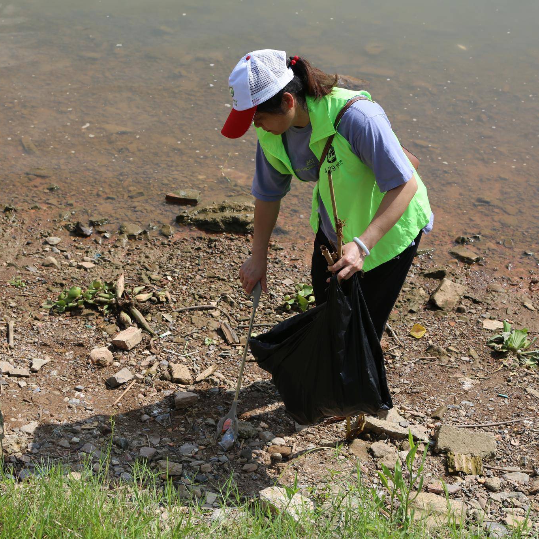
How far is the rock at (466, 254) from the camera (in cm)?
484.4
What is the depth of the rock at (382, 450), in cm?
302.7
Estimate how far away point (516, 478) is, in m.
2.885
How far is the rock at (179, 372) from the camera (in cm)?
342.6
